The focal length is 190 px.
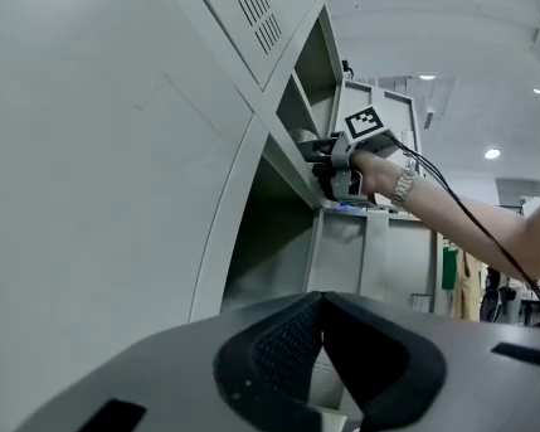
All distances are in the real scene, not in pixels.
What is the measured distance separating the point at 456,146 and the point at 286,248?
6.296m

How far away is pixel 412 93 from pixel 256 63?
16.416 feet

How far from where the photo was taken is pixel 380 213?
341 mm

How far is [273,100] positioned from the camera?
7.76 inches

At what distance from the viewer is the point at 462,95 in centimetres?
228.9

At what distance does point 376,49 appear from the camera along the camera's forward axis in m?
0.977

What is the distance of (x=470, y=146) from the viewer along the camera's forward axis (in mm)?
3250

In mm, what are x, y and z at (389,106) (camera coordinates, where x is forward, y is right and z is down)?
(465, 364, -350)

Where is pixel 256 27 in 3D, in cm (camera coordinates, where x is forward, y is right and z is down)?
(14.7, -2.5, -19.1)

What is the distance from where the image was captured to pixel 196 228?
13.6 centimetres

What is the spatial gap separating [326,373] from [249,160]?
39.7 centimetres

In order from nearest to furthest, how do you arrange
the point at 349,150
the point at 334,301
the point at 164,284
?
the point at 334,301 < the point at 164,284 < the point at 349,150

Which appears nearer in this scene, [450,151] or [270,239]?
[270,239]

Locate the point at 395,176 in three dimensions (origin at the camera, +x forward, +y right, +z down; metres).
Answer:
(0.239, 0.185, -0.058)

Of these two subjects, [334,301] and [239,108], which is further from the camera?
[239,108]

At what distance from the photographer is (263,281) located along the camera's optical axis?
469 millimetres

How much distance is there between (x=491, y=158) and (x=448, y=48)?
18.315 feet

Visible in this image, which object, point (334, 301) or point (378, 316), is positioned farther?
point (334, 301)

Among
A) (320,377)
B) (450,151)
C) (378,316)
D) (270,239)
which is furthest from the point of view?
(450,151)

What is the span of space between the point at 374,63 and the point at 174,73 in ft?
5.286

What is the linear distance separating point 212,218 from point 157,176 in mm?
52

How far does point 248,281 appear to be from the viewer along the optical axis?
1.603ft

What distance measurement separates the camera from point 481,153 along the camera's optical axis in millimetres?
3163
